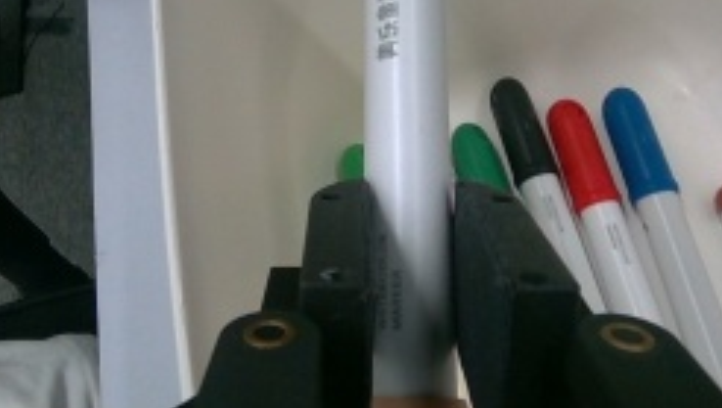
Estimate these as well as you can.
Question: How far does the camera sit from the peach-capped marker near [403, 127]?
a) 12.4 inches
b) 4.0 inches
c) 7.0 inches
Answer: b) 4.0 inches

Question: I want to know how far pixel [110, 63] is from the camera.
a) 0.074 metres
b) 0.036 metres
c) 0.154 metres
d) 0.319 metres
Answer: d) 0.319 metres

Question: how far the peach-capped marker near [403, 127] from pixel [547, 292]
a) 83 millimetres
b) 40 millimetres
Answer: b) 40 millimetres

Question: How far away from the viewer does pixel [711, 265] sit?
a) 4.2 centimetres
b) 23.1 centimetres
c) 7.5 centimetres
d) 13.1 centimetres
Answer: b) 23.1 centimetres

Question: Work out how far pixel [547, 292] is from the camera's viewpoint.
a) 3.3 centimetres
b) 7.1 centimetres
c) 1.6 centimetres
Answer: b) 7.1 centimetres

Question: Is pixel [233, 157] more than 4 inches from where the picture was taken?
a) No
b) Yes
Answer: b) Yes

